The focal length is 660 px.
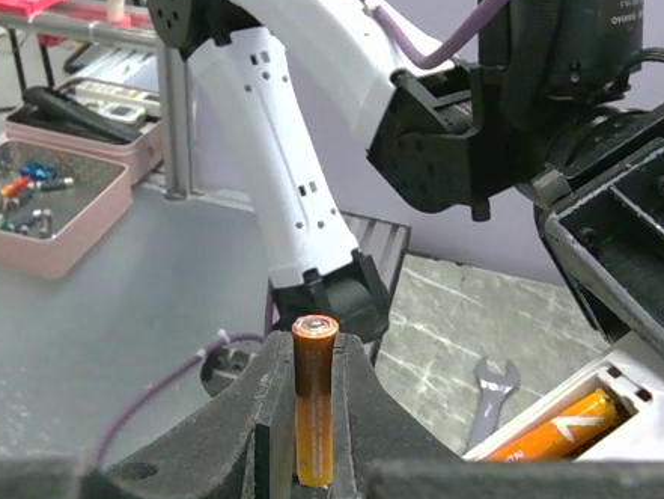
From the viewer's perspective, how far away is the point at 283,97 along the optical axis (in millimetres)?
500

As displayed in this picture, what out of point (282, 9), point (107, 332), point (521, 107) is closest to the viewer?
point (521, 107)

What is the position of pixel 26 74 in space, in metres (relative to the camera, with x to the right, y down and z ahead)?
(-1.091, -0.622, 2.349)

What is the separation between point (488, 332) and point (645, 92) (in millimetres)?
294

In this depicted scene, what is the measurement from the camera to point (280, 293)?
0.52 metres

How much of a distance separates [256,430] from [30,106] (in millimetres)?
903

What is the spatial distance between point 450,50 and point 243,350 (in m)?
0.39

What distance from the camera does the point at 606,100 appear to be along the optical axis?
287 millimetres

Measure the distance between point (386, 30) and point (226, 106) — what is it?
16.2cm

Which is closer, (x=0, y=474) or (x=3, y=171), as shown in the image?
(x=0, y=474)

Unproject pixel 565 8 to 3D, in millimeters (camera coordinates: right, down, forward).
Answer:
(96, -99, 270)

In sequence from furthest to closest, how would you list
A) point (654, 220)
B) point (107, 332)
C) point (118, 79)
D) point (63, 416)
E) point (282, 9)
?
point (118, 79) > point (107, 332) > point (63, 416) > point (282, 9) > point (654, 220)

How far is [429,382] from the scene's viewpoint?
63.8 centimetres

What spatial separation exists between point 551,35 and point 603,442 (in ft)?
0.59

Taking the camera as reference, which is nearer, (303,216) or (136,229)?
(303,216)

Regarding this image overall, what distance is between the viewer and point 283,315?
1.716ft

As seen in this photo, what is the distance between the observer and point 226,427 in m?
0.09

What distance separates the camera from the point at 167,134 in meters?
0.81

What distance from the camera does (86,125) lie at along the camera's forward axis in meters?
0.88

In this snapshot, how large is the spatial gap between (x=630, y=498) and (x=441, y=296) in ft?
2.38

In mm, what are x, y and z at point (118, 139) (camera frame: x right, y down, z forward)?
(-283, -145, 869)

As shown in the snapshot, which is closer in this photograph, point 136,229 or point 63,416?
point 63,416

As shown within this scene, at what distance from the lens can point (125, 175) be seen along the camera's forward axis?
2.608 ft
